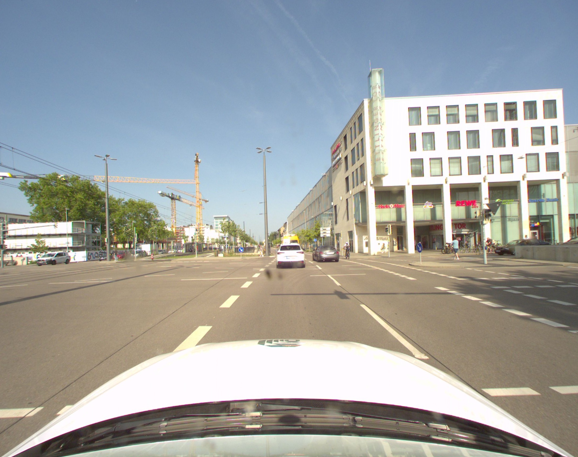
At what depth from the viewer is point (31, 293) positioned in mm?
7950

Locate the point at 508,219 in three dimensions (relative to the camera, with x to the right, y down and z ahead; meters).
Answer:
(32.04, -1.23, 39.62)

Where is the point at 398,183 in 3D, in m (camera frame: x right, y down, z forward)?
(14.69, -5.92, 36.05)

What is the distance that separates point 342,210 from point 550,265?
34.0 m

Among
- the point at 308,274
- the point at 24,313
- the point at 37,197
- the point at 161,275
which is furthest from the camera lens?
the point at 37,197

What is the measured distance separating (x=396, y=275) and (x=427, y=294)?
4226 mm

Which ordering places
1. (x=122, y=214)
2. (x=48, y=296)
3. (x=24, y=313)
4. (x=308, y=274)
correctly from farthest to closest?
(x=122, y=214)
(x=308, y=274)
(x=48, y=296)
(x=24, y=313)

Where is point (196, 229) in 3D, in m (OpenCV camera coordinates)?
(-12.97, 0.12, 35.20)

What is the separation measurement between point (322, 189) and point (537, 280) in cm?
5493

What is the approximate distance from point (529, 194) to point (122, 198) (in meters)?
93.0

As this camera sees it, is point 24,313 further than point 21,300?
No

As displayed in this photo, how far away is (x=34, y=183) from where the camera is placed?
207 feet

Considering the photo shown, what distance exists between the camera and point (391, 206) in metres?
35.9

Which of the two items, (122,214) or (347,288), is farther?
(122,214)

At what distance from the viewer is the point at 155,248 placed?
4879 centimetres

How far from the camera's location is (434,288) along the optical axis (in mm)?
8495

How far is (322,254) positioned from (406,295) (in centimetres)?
1331

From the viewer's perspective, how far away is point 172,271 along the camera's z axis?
15.6m

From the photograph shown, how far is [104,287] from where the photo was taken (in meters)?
9.33

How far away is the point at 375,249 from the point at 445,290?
92.1ft

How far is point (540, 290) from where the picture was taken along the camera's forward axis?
26.3ft

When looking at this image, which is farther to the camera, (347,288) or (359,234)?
(359,234)

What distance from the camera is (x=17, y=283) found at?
1124 centimetres
